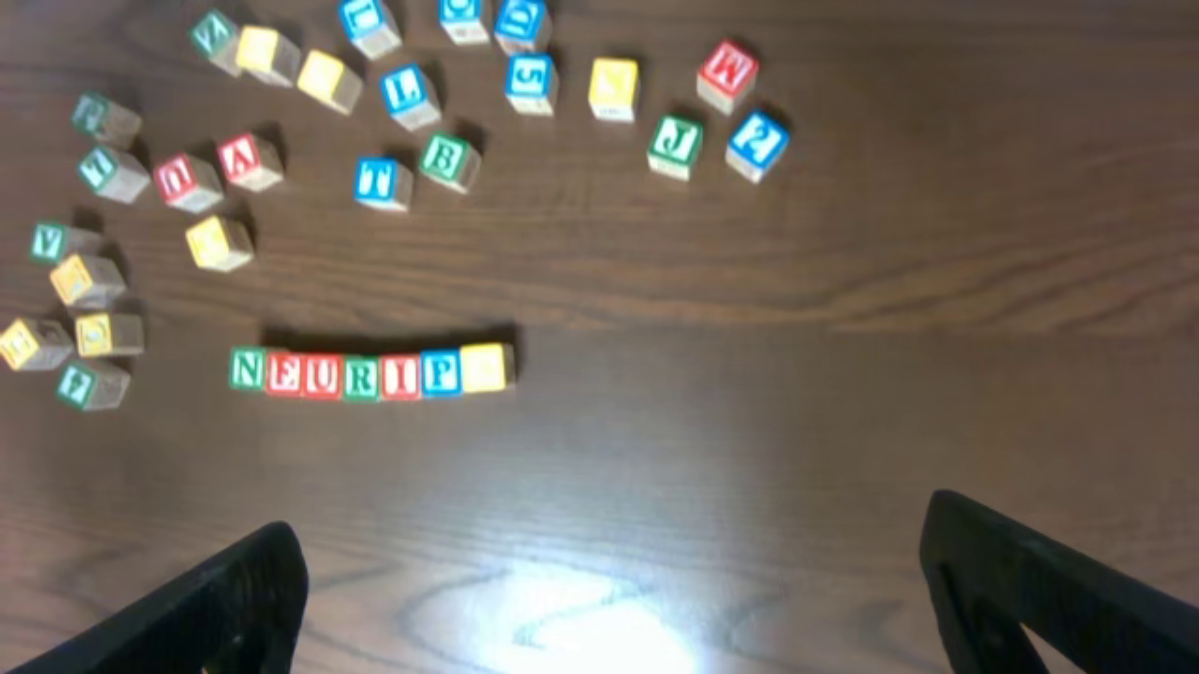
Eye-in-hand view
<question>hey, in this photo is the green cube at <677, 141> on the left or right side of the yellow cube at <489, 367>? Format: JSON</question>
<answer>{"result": "right"}</answer>
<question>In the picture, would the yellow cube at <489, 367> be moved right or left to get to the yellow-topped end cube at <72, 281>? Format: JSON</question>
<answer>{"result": "left"}</answer>
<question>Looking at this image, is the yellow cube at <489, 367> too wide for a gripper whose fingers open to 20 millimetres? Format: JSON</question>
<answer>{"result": true}</answer>
